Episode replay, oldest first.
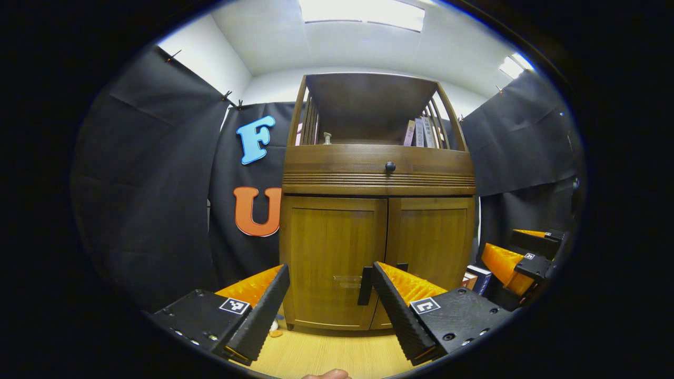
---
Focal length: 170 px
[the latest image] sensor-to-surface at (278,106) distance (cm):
101.6
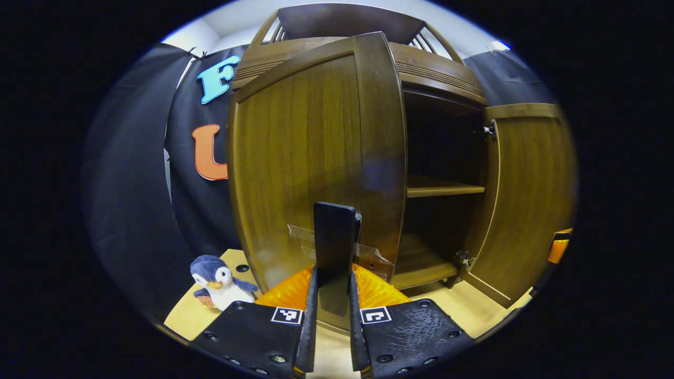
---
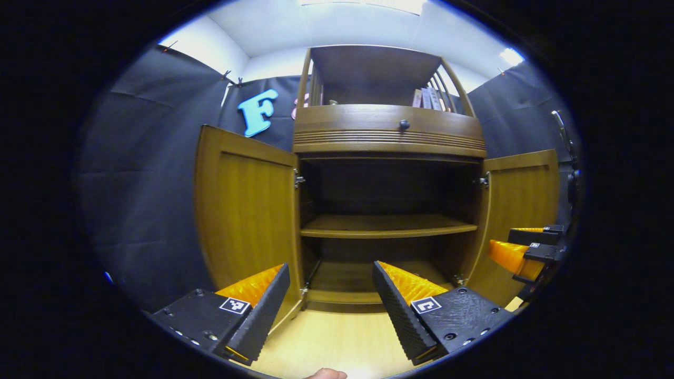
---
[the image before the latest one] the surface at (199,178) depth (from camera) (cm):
57.8
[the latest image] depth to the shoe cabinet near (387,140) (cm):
36.9
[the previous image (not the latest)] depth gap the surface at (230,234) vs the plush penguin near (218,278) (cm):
42.9
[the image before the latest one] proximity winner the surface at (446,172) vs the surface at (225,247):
surface at (446,172)
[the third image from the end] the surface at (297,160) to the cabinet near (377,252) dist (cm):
33.9
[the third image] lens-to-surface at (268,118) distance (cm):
83.8
